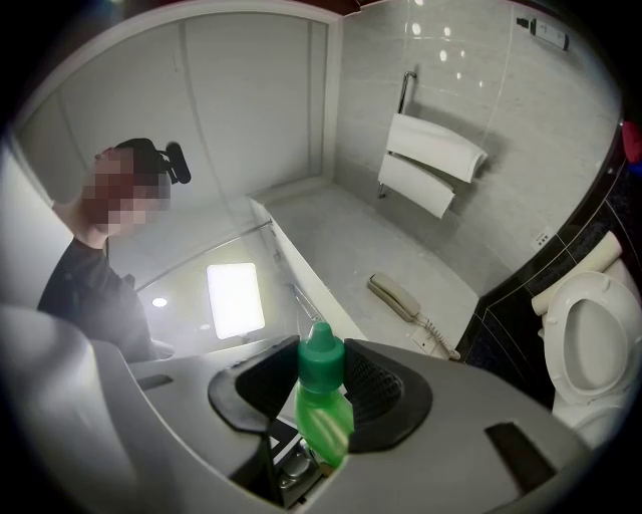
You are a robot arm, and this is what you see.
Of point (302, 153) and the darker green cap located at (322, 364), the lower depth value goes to the darker green cap located at (322, 364).
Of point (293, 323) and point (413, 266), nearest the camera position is point (413, 266).
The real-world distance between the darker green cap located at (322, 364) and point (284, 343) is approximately 2.7 centimeters.
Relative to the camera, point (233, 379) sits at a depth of 4.5 centimeters.
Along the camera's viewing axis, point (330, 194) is 101.4 centimeters out.
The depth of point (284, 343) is 8.7 centimeters.
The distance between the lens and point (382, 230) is 79.0 centimeters.
